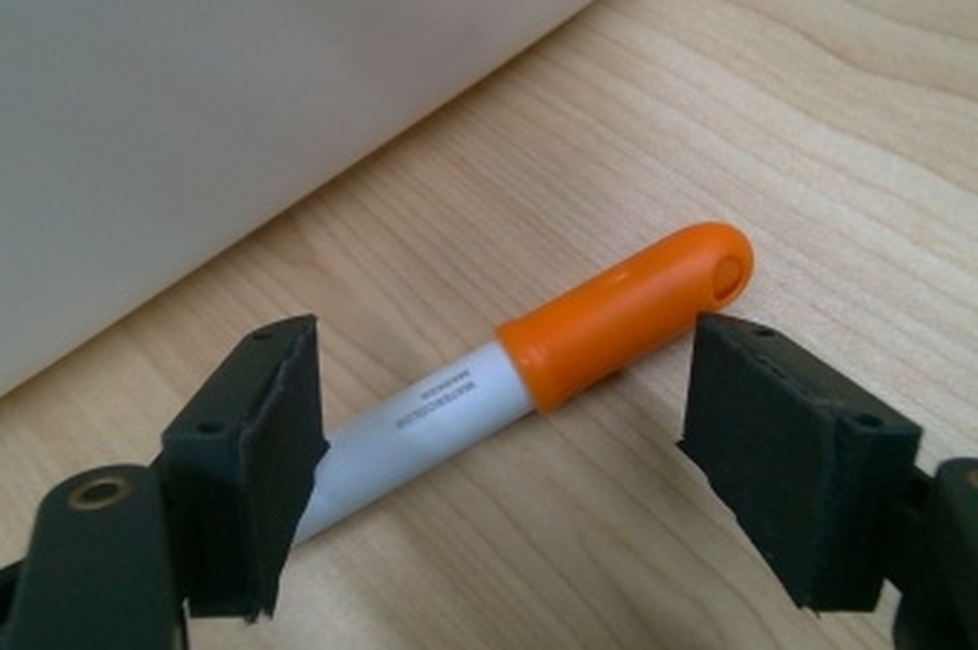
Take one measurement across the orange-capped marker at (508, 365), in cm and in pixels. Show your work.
True size ~ 1.3 cm
Edge pixels: (496, 342), (531, 408)
Size in the image = sqrt((531 - 496)**2 + (408 - 342)**2) = 75 px
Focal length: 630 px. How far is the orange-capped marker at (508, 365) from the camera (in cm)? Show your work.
Distance = focal length * true size / size in the image = 630 * 1.3 / 75 = 10.9 cm
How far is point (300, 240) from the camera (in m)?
0.135
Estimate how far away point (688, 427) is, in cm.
9.9
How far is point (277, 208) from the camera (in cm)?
12.6
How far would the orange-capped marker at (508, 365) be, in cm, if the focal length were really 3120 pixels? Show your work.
Distance = focal length * true size / size in the image = 3120 * 1.3 / 75 = 54.1 cm
